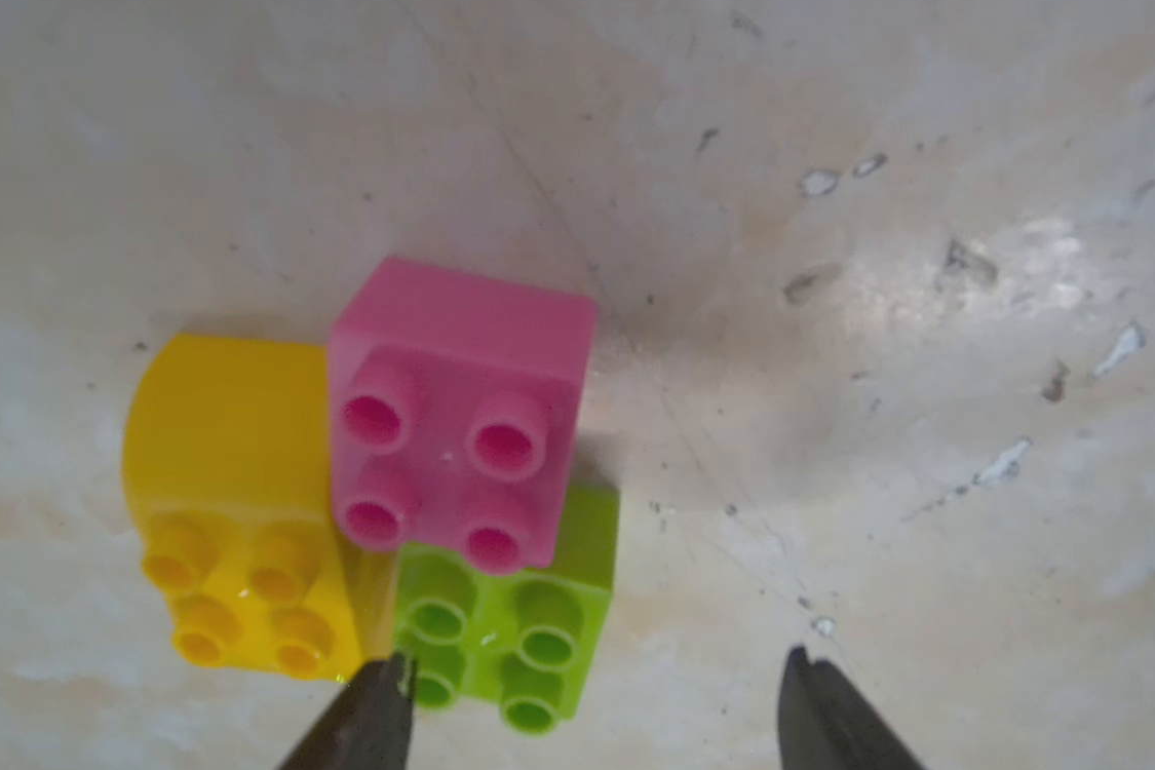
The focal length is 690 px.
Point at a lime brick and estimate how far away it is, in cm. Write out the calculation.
Location: (499, 617)
Edges: (397, 595), (608, 612)
Size in the image = sqrt((608 - 397)^2 + (612 - 595)^2) = 212 px
Real size: about 3.0 cm
Depth = focal length * real size / size in the image = 690 * 3.0 / 212 = 9.8 cm
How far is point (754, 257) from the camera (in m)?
0.089
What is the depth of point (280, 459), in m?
0.097
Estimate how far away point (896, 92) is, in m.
0.078
